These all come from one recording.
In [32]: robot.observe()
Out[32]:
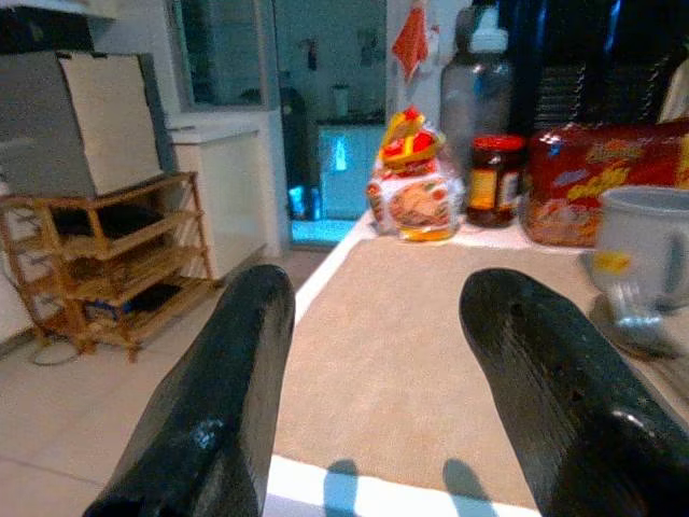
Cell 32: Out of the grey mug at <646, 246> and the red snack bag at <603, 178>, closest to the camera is the grey mug.
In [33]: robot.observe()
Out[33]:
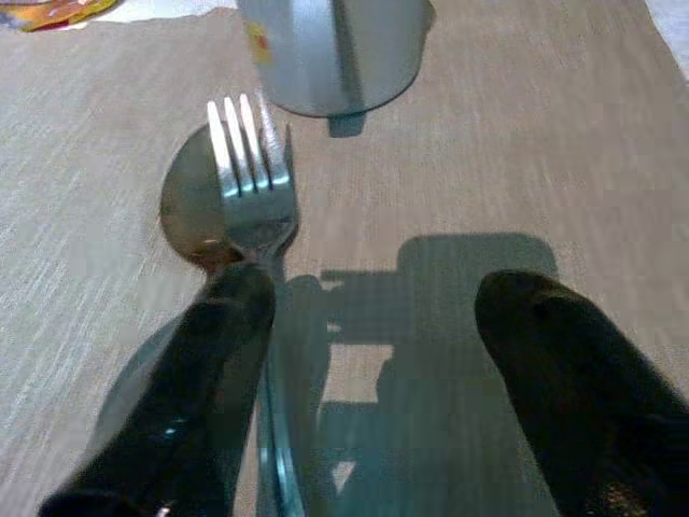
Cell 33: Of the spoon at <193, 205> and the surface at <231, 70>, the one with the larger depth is the surface at <231, 70>.
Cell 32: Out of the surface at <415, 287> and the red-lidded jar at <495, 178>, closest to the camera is the surface at <415, 287>.
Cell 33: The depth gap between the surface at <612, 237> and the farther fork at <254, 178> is 2.2 cm.
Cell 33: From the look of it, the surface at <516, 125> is 16.8 cm from the camera.
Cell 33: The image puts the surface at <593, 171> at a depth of 15.0 cm.
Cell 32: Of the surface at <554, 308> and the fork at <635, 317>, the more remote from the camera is the fork at <635, 317>.
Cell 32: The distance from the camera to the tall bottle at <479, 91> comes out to 54.5 cm.
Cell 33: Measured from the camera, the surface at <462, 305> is 12.8 cm away.
